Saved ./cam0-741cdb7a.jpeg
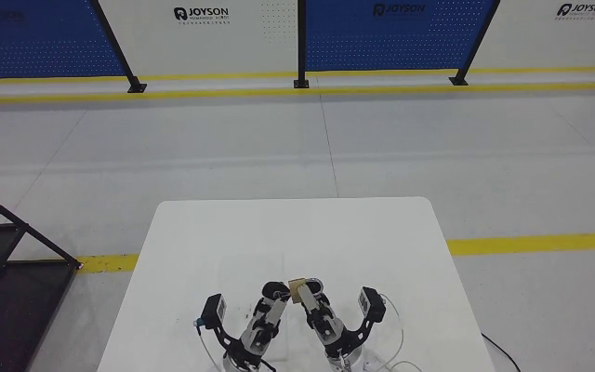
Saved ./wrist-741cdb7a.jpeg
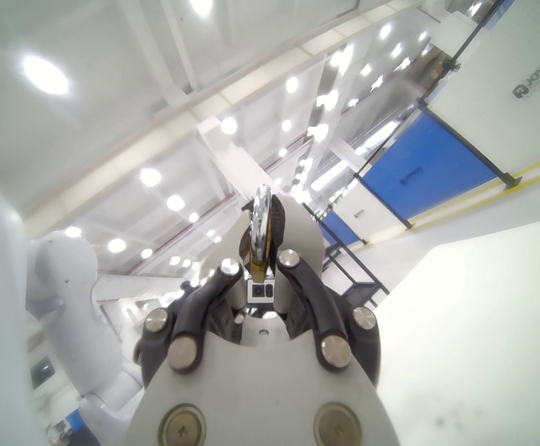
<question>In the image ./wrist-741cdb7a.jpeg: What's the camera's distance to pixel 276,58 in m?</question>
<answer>The depth of pixel 276,58 is 3.09 meters.</answer>
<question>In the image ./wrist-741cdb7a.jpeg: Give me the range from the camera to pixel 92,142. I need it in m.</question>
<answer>The estimated depth of pixel 92,142 from the camera is 2.49 meters.</answer>
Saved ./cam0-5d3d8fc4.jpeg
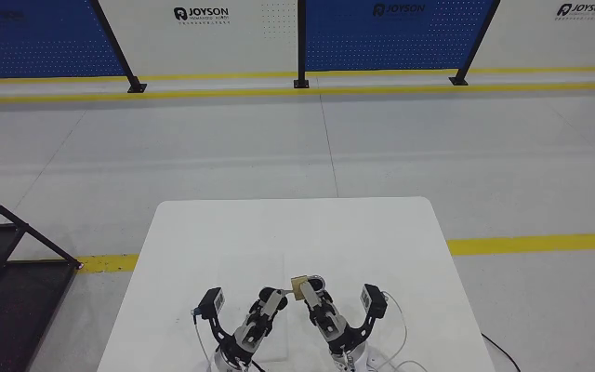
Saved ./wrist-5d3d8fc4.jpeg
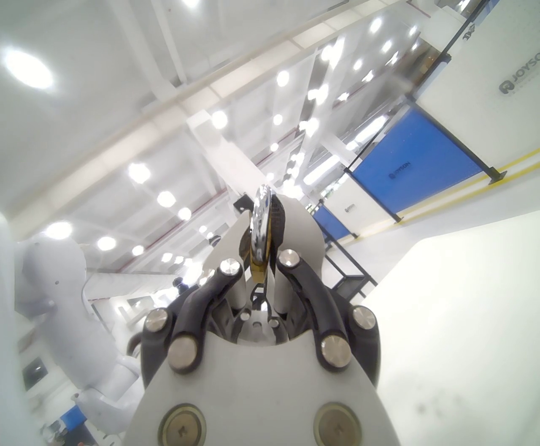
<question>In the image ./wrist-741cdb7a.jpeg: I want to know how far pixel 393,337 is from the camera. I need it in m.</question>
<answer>The camera is separated from pixel 393,337 by 0.41 meters.</answer>
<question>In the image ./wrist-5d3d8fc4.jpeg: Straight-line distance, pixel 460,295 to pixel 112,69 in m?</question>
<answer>The real-world distance between pixel 460,295 and pixel 112,69 is approximately 3.22 meters.</answer>
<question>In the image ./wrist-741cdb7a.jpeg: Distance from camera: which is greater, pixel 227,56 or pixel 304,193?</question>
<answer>Of the pair pixel 227,56 and pixel 304,193, the one farther out is pixel 304,193.</answer>
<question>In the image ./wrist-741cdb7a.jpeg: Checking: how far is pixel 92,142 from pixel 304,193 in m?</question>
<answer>Taking depth into account, pixel 92,142 and pixel 304,193 are 4.80 meters apart.</answer>
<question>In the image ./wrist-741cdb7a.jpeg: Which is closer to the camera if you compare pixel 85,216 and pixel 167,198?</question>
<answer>Of the two, pixel 85,216 and pixel 167,198, the one nearest the camera is pixel 85,216.</answer>
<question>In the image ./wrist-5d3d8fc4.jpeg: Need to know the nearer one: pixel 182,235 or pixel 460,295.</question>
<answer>The nearer to the camera, of pixel 182,235 and pixel 460,295, is pixel 460,295.</answer>
